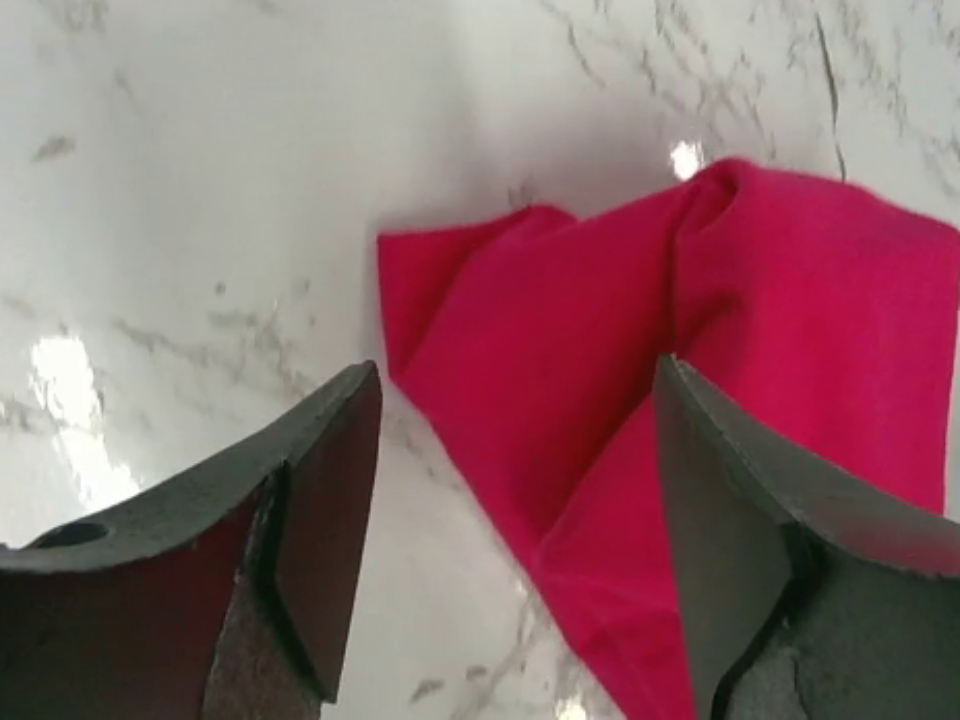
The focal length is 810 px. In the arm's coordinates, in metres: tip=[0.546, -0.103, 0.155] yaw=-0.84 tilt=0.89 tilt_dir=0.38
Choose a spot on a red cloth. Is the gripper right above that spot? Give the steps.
Red cloth: pixel (803, 292)
Going straight down, the gripper lands at: (360, 311)
Gap right in the picture ≈ 0.104 m
Gap up in the picture ≈ 0.009 m
Picture right, in the arm's axes = (cos(yaw), sin(yaw)) = (cos(-0.84), sin(-0.84)) = (0.667, -0.745)
Picture up, in the arm's axes = (-sin(yaw), cos(yaw)) = (0.745, 0.667)
Move = gap right × picture right + gap up × picture up = 0.104 × (0.667, -0.745) + 0.009 × (0.745, 0.667) = (0.076, -0.071) m
Goal = tip + move = (0.546, -0.103) + (0.076, -0.071) = (0.622, -0.174) m
Distance to move = √(0.076² + (-0.071)²) = 0.104 m
Lined up (within 0.02 m)? 0.104 ≥ 0.02, so no
